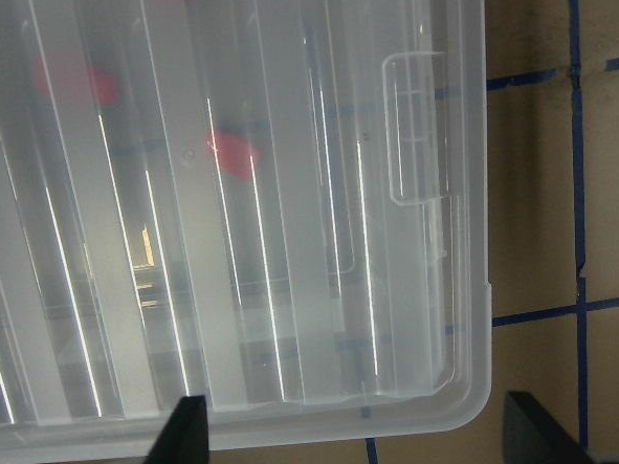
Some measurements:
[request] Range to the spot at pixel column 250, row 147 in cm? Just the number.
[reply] 32.6
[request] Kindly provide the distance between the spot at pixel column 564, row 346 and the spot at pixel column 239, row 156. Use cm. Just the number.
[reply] 40.8
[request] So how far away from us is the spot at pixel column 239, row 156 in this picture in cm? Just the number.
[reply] 32.7
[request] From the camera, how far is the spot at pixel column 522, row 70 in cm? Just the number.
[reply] 43.8
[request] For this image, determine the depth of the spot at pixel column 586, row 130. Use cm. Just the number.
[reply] 45.2
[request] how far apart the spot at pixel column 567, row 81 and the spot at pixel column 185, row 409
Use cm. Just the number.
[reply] 45.0
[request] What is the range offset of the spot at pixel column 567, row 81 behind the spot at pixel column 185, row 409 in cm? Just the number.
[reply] 30.4
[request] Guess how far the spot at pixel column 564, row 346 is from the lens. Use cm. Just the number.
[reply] 51.3
